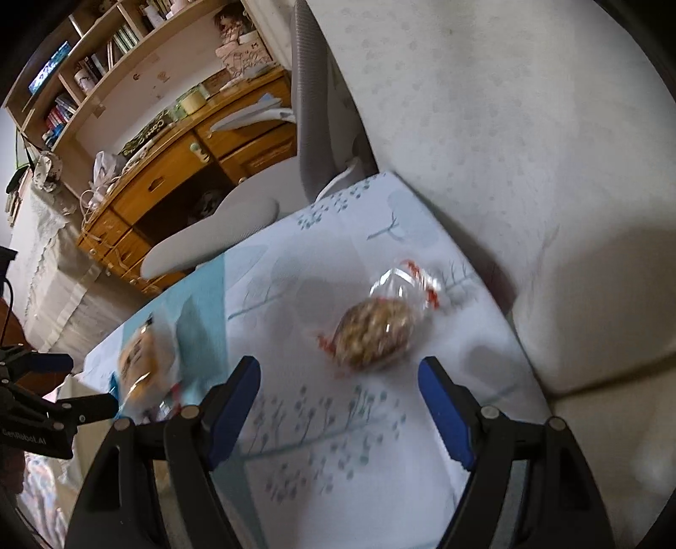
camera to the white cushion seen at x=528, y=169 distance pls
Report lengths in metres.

0.124 metres.

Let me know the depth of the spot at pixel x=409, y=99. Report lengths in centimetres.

15.3 centimetres.

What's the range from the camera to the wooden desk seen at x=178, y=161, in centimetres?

68.0 centimetres.

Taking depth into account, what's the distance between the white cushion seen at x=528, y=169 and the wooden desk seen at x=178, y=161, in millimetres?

953 millimetres.

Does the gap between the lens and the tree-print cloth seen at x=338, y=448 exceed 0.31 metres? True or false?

False.

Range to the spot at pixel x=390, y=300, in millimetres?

155 millimetres.

